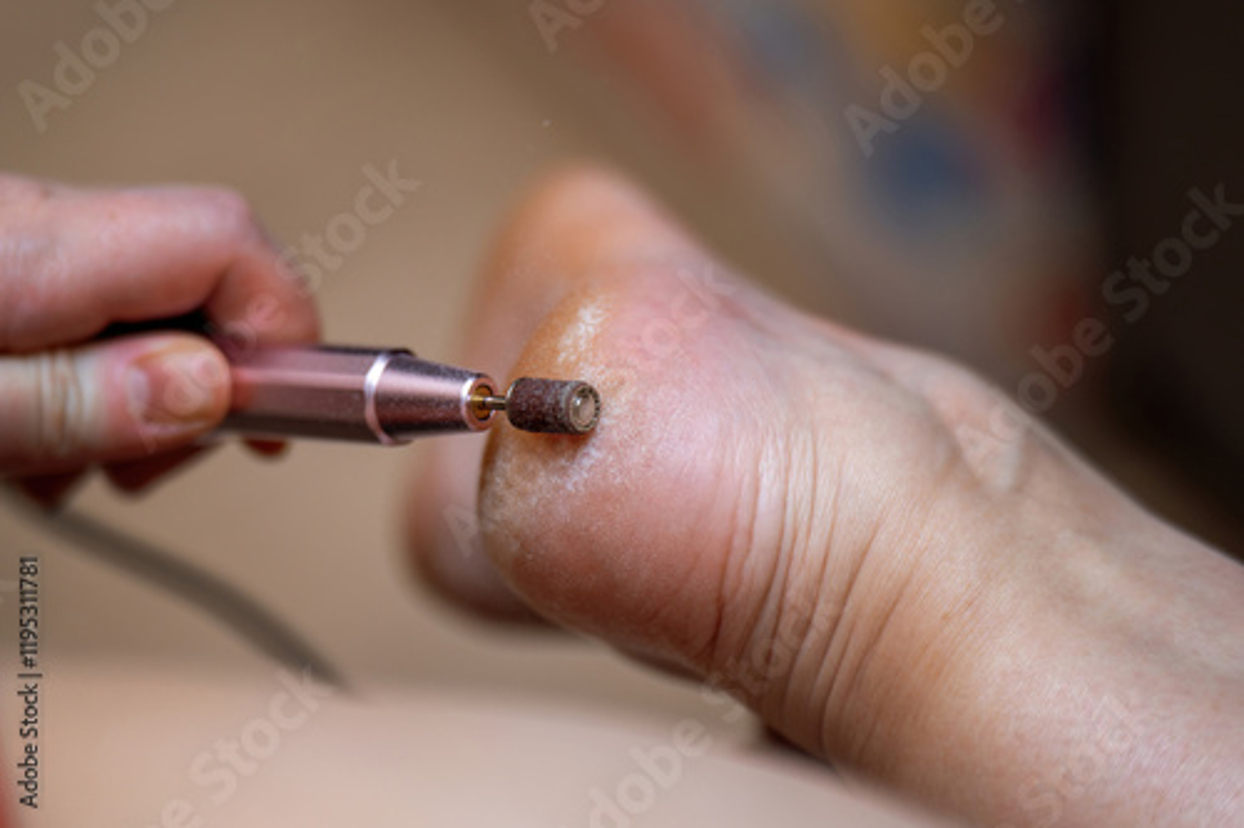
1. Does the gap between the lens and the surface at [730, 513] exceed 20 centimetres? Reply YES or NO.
YES
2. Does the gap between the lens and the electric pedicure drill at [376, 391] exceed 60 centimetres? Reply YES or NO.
NO
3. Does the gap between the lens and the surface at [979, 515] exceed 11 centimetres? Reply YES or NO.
YES
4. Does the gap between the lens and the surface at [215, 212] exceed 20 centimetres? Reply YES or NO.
YES
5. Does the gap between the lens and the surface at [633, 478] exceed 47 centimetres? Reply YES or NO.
NO
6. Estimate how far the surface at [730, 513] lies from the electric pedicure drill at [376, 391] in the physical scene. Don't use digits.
six centimetres
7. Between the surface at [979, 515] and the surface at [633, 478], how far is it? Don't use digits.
six centimetres
